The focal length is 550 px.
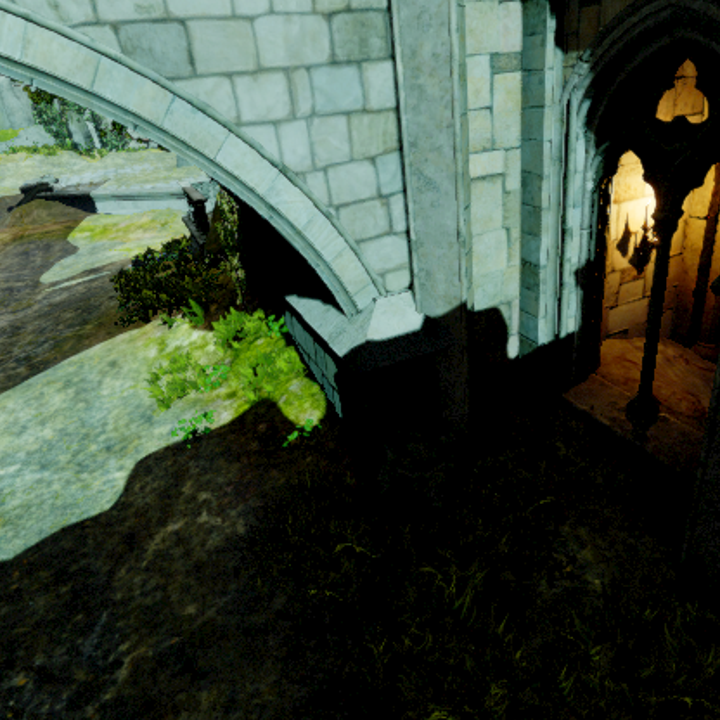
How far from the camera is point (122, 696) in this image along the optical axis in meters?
5.13

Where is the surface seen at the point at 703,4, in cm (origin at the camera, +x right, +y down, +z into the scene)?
(257, -266, 392)

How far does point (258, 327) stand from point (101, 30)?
5165 mm

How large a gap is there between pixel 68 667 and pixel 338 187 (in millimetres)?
5297

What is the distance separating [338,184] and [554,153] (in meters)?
2.30

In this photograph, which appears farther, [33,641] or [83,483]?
[83,483]

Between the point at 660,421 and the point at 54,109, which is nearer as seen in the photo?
the point at 660,421

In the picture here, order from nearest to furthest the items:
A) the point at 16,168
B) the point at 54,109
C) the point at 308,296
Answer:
the point at 308,296
the point at 16,168
the point at 54,109

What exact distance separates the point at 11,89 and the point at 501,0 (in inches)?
1425

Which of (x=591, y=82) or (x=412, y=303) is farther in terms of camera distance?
(x=412, y=303)

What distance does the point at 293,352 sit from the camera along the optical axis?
27.8 feet

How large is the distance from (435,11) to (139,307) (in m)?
8.60

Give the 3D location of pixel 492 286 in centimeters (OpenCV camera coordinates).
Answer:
(162, -90, 656)

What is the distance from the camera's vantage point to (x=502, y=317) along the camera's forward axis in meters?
6.81

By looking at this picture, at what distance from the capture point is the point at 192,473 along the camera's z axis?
290 inches

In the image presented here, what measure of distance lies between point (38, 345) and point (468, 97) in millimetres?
9942

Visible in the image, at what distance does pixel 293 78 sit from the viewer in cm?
514

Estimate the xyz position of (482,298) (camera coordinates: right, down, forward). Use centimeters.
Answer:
(150, -75, 658)

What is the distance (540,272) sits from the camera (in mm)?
6278

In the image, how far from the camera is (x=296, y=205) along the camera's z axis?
5574 mm

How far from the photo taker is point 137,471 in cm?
764

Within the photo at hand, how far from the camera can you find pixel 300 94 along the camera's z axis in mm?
5202

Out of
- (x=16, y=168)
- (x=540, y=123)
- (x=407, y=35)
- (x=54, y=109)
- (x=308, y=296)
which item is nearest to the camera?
(x=407, y=35)
